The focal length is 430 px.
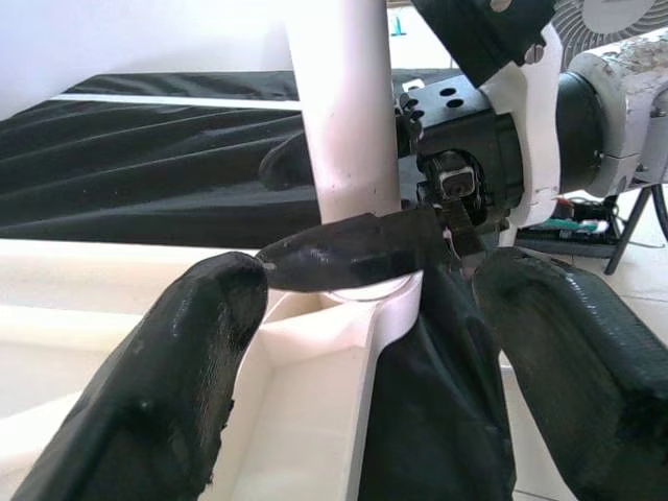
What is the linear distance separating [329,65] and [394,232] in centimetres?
5.9

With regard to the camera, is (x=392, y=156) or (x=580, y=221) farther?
(x=580, y=221)

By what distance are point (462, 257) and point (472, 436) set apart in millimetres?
71

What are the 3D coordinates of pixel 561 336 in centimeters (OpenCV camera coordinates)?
(3.7, 1.4, 6.8)

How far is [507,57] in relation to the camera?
0.408 ft

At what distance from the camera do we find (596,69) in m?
0.145

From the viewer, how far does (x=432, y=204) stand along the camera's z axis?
15.7 cm

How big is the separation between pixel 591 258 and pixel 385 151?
954mm

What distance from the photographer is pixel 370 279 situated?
142 mm

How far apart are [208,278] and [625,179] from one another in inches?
6.02

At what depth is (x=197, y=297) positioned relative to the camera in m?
0.072

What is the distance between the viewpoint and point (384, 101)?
0.485ft

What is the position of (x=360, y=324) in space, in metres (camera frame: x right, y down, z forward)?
(0.010, 0.029, 0.165)

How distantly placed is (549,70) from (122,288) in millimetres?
206

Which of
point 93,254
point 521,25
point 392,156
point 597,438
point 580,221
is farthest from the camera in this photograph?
point 580,221

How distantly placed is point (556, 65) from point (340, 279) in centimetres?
9.5

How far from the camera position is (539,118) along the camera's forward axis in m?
0.138

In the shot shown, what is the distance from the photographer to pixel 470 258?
14.7 centimetres

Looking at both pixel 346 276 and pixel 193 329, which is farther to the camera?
pixel 346 276

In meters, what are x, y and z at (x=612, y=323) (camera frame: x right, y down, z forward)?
(0.041, 0.011, 0.062)

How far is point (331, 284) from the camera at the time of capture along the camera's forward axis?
5.65 inches

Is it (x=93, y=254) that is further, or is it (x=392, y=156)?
(x=93, y=254)

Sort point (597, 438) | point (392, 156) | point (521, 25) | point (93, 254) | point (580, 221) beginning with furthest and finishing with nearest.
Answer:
point (580, 221), point (93, 254), point (392, 156), point (521, 25), point (597, 438)
